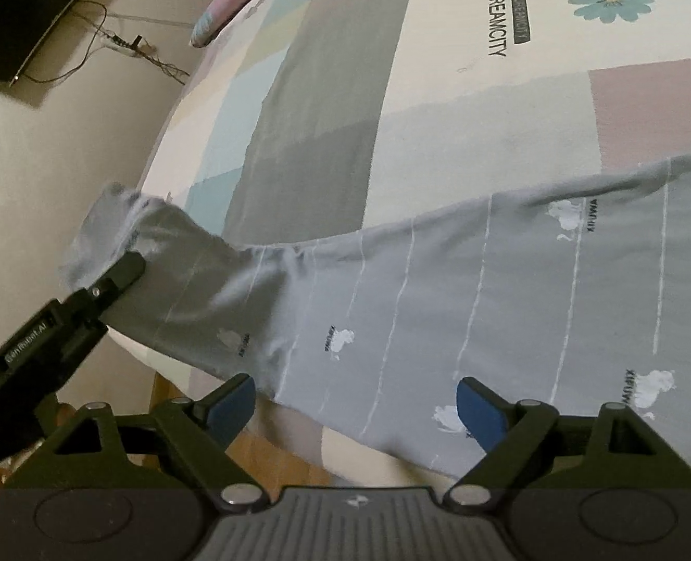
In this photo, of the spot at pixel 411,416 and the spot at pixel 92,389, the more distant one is the spot at pixel 92,389.
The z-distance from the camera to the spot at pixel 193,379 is 41.8 cm.
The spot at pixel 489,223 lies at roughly 20.2 cm from the camera.
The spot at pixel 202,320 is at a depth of 26.6 cm.
